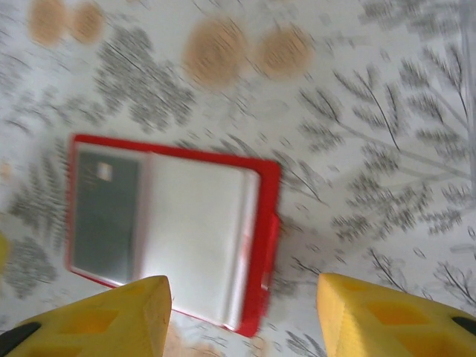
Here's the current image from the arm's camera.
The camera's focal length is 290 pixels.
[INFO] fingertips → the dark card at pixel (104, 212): 6.0 inches
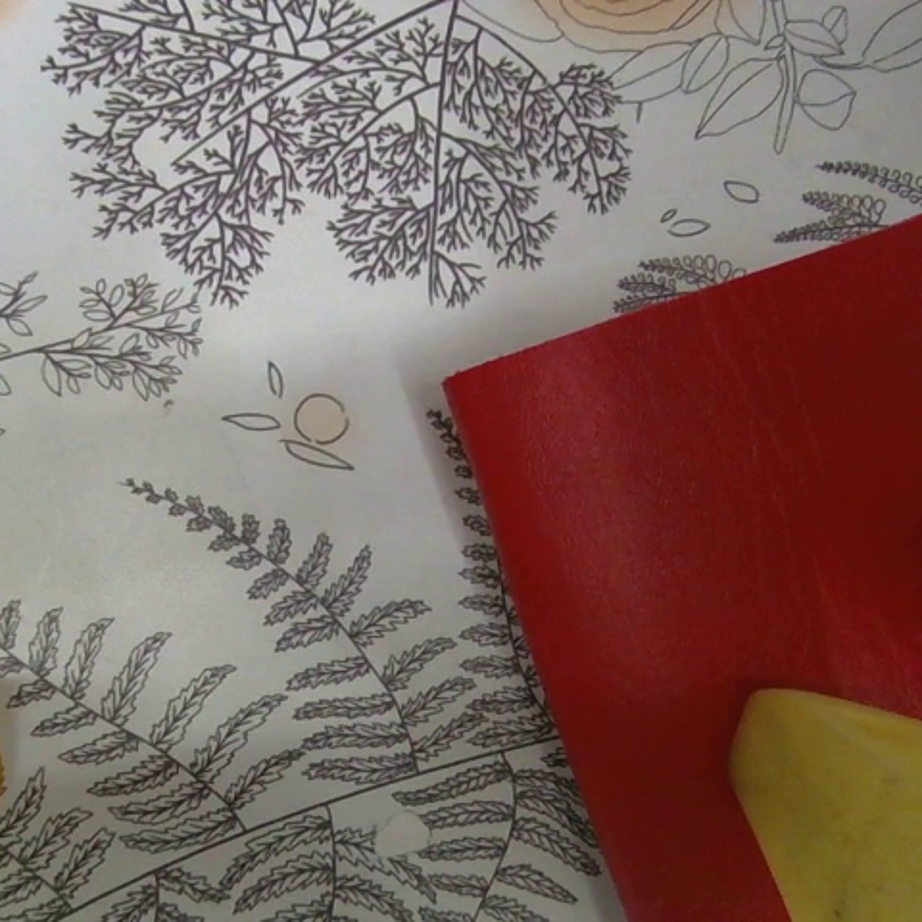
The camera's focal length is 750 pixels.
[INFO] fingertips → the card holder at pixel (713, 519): 2.0 inches
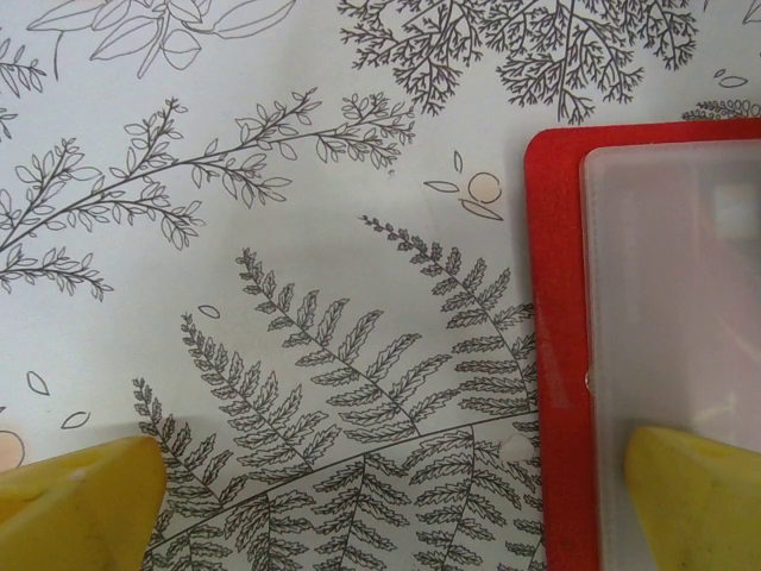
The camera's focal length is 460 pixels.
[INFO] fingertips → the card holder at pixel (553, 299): 1.8 inches
